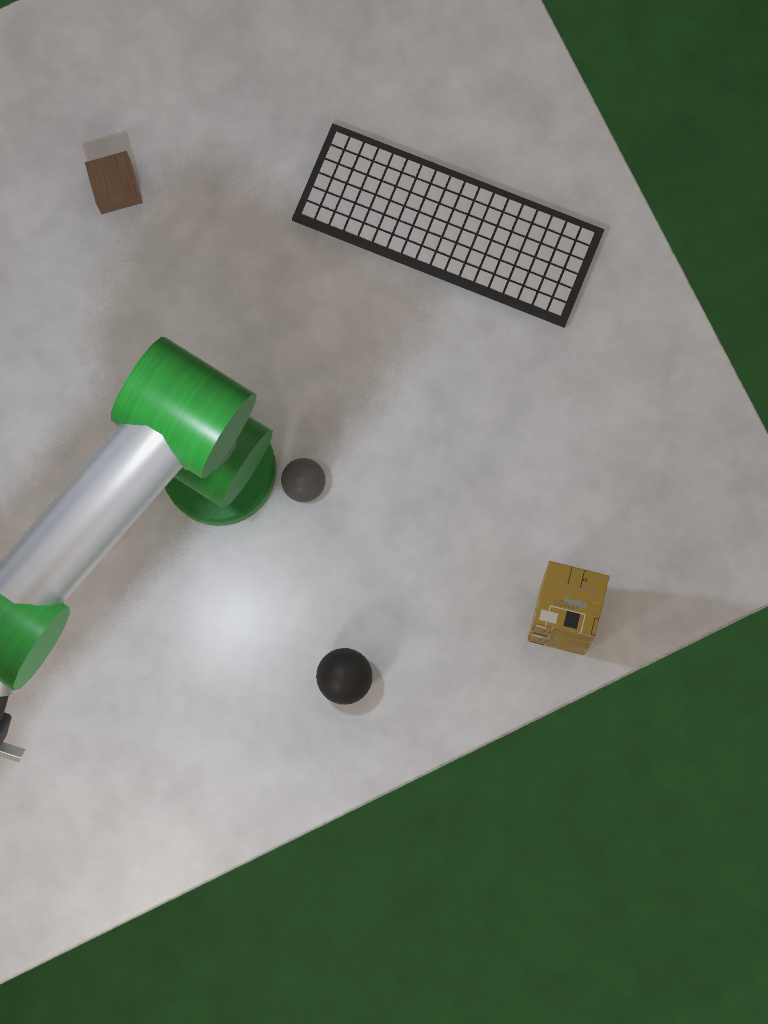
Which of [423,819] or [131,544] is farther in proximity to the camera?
[423,819]

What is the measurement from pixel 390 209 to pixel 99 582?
0.574 meters

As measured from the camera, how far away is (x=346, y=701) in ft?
9.802

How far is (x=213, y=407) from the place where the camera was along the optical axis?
8.555 feet

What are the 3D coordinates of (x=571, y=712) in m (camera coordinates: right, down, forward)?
(0.286, 0.306, 3.893)

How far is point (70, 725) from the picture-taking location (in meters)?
3.036

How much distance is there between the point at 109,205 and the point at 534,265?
52.2 cm

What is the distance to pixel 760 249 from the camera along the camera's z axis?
399.3cm

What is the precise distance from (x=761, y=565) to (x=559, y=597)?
1.102 feet

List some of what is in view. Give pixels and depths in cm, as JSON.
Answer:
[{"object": "keyboard", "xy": [448, 225], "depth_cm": 309.9}]

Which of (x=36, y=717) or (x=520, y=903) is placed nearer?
(x=36, y=717)

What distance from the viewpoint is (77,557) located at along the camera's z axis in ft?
8.677

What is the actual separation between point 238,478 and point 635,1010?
4.443 feet

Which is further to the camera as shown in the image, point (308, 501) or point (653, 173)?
point (653, 173)

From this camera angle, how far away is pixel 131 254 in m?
3.119

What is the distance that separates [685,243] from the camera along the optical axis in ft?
13.114

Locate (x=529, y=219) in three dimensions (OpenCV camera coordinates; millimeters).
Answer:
(177, -355, 3098)

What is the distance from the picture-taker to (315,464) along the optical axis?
3034 mm
